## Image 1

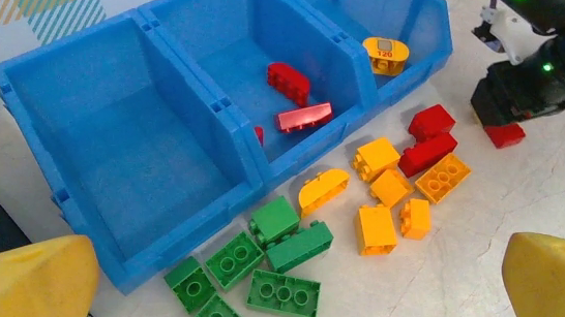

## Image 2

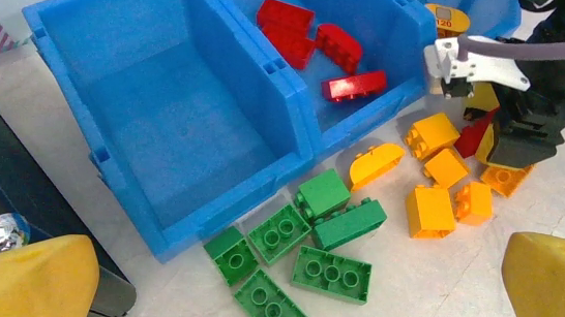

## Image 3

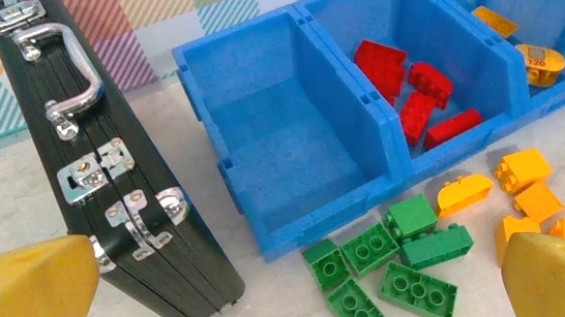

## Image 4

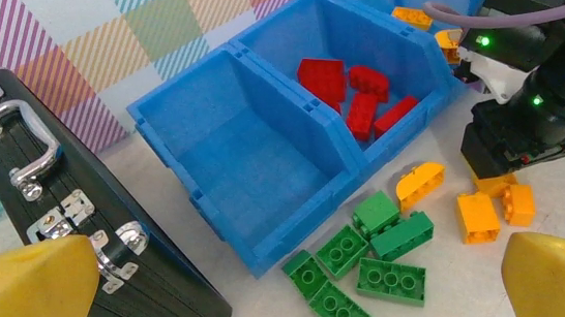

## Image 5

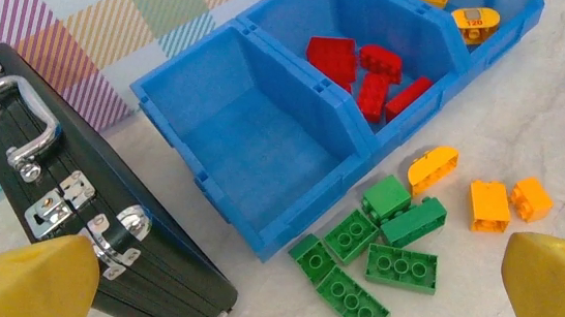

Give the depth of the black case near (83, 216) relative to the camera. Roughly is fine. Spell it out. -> twenty-five centimetres
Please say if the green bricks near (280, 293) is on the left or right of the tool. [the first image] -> left
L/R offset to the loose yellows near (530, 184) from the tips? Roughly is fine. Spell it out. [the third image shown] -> twenty-five centimetres to the right
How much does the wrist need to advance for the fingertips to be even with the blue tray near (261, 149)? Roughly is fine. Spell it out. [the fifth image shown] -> thirty-seven centimetres
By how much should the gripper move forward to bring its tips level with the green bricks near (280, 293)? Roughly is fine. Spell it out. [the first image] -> nineteen centimetres
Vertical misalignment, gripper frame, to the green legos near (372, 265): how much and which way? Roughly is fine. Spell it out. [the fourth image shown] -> twenty-five centimetres down
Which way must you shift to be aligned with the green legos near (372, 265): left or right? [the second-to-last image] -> right
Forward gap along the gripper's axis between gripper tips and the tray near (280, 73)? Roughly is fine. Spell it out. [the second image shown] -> twenty-four centimetres
